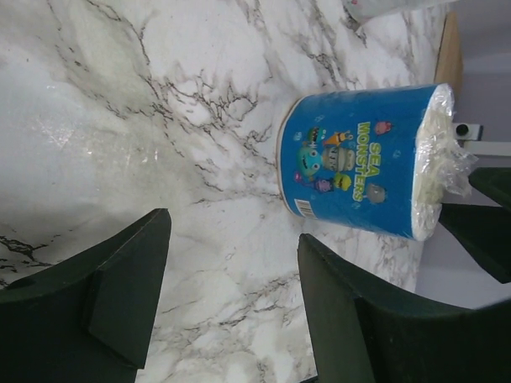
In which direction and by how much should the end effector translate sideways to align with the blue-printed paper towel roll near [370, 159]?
right: 0.088 metres
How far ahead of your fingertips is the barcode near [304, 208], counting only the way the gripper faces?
about 0.085 metres
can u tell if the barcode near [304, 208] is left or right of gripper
right
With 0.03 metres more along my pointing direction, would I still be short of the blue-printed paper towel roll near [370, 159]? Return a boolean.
true
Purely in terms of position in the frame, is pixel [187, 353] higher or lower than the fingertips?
lower
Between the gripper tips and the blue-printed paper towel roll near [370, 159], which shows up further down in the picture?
the gripper tips
